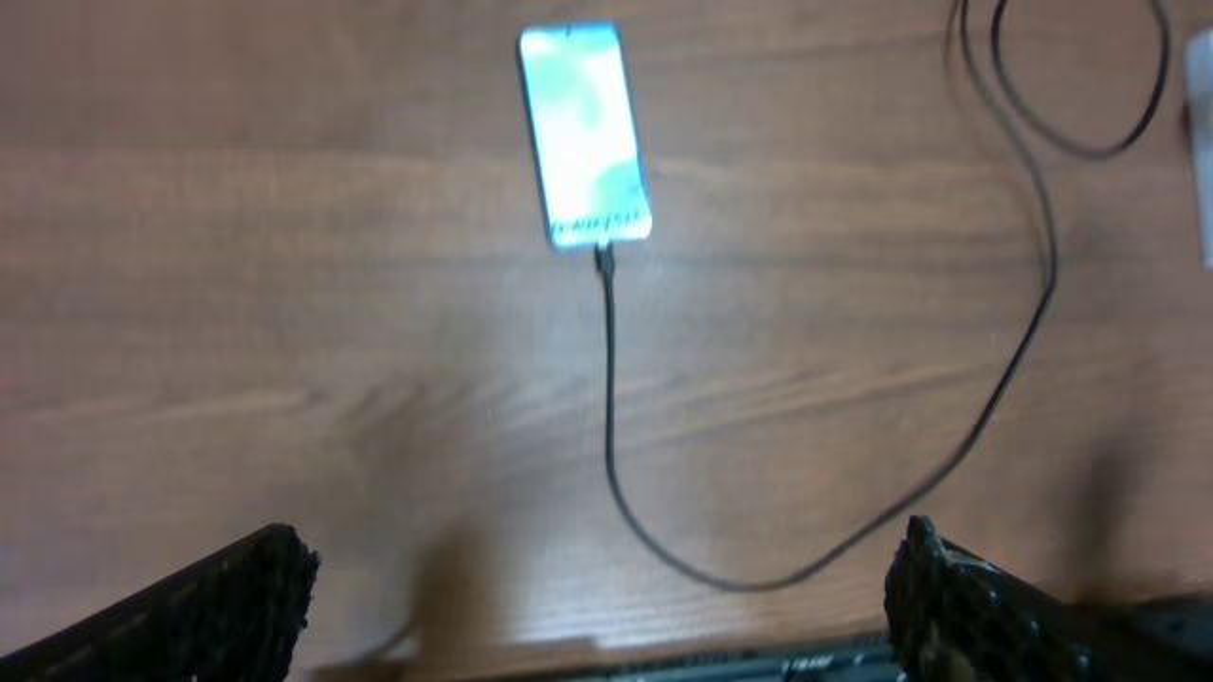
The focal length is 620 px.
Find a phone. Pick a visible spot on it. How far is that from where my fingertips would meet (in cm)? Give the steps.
Where the fingertips would meet: pixel (602, 560), depth ≈ 9.5 cm
Phone: pixel (571, 55), depth ≈ 44.5 cm
Forward = object depth − fingertip depth = 44.5 − 9.5 = 35.0 cm
Right of the fingertips ≈ -2.6 cm
Down from the fingertips ≈ -24.2 cm
Straight-line distance = √(forward² + right² + down²) = √(35.0² + (-2.6)² + (-24.2)²) = 42.6 cm
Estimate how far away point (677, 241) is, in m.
0.46
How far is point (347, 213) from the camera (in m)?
0.42
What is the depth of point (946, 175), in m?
0.50
